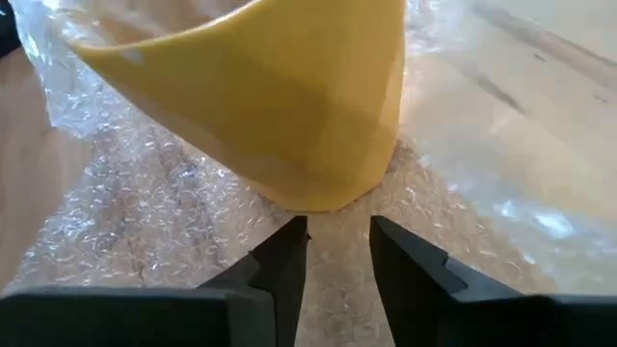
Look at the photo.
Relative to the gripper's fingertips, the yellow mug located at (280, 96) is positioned 2 cm to the left, 5 cm up and 2 cm back.
